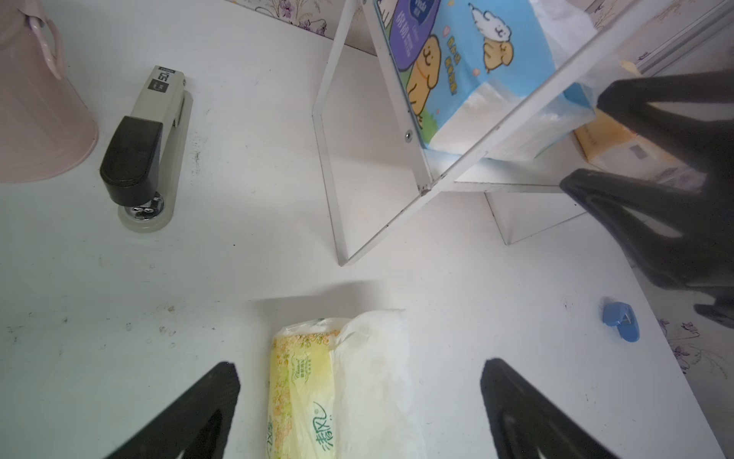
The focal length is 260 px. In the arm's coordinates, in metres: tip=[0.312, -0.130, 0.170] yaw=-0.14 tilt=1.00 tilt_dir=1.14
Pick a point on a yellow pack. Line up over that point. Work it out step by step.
Yellow pack: at (305, 377)
Spot straight below the gripper: (297, 369)
Error right in the image: about 0.007 m
Error up in the image: about -0.006 m
Image right, in the arm's axes = (cos(yaw), sin(yaw)) = (cos(-0.14), sin(-0.14)) = (0.990, -0.140)
Image up, in the arm's axes = (-sin(yaw), cos(yaw)) = (0.140, 0.990)
Move = error right * image right + error up * image up = 0.007 * (0.990, -0.140) + (-0.006) * (0.140, 0.990) = (0.006, -0.007) m
New position = tip + move = (0.312, -0.130) + (0.006, -0.007) = (0.318, -0.137) m
Length of the move = sqrt(0.006^2 + (-0.007)^2) = 0.009 m
Lined up before the move (within 0.02 m)? 0.009 < 0.02, so yes
